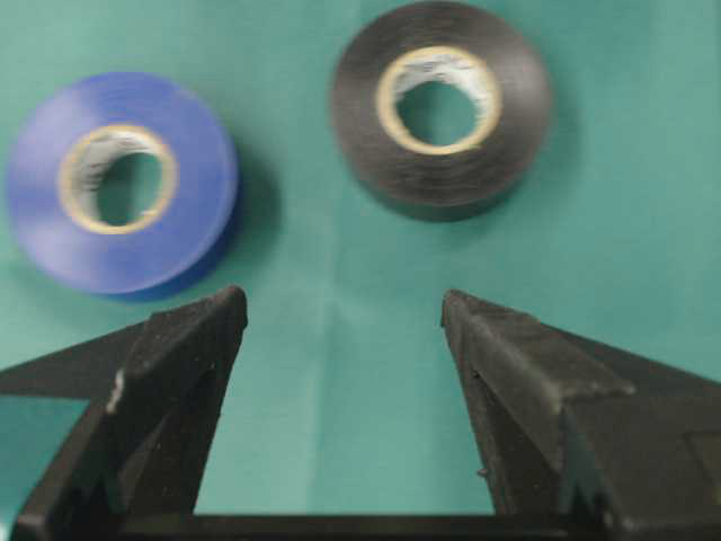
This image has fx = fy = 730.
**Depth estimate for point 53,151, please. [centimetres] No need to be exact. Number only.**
23

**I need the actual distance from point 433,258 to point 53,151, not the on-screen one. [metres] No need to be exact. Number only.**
0.13

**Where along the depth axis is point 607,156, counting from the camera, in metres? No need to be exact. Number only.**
0.24

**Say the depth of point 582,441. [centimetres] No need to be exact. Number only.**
8

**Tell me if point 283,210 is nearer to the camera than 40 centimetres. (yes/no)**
yes

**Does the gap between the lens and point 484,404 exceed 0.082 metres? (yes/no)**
yes

